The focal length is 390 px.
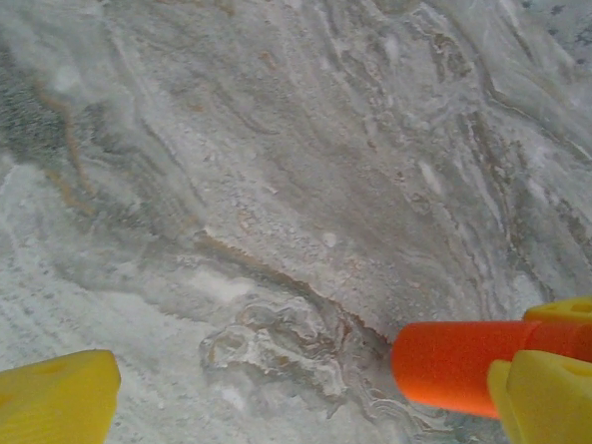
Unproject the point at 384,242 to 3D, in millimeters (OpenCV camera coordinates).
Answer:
(67, 16, 292)

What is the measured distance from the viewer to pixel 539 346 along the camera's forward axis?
0.593 feet

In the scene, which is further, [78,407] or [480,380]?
[480,380]

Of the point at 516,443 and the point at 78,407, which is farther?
the point at 516,443

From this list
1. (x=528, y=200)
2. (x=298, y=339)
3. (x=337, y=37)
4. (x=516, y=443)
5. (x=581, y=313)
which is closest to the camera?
(x=516, y=443)

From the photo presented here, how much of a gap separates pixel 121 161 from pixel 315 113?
0.436 feet

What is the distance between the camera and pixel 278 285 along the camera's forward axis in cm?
24.7

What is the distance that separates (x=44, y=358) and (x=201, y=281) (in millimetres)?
81

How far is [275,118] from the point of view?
0.260 meters

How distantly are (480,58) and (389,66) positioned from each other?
4.93 inches

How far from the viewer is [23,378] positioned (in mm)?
74

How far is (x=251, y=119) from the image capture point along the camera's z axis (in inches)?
9.91

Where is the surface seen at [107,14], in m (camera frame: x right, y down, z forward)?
(-0.104, -0.115, 0.218)

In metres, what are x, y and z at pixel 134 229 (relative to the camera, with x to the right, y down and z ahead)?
(-0.086, 0.004, 0.211)

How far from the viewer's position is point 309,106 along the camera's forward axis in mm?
275

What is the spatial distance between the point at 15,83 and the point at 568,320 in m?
0.302

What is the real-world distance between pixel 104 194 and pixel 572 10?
0.515 metres

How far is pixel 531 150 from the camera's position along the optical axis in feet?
1.313

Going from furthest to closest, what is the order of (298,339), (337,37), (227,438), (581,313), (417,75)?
(417,75), (337,37), (298,339), (227,438), (581,313)

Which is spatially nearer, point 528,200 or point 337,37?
point 337,37

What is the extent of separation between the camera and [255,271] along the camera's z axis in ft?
0.790

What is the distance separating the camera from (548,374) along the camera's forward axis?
7.7 centimetres

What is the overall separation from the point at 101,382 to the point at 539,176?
17.39 inches
